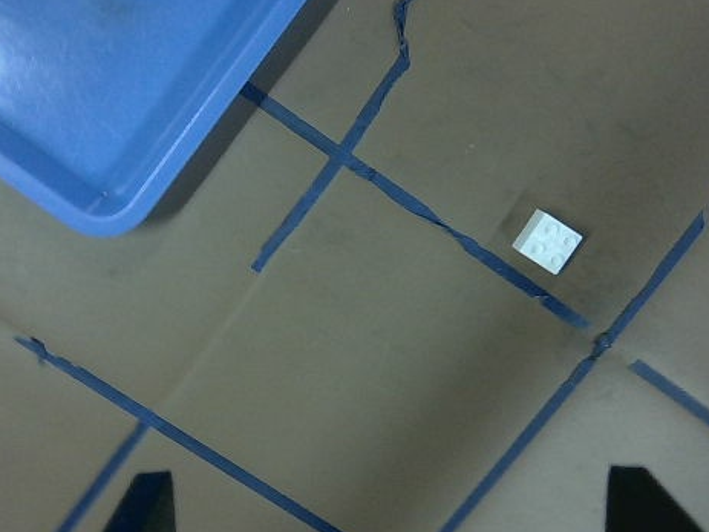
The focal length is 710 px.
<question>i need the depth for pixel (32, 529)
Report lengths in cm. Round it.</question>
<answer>55 centimeters</answer>
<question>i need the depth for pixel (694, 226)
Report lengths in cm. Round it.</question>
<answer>51 centimeters</answer>
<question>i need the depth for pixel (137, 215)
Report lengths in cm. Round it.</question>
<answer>46 centimeters</answer>
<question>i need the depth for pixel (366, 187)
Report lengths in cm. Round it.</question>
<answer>49 centimeters</answer>
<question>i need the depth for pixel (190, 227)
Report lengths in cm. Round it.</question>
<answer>49 centimeters</answer>
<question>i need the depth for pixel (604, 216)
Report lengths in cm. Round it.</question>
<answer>51 centimeters</answer>
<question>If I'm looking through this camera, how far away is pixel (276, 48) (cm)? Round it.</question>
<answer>47 centimeters</answer>
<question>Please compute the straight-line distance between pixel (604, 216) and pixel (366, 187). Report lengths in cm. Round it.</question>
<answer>17 centimeters</answer>
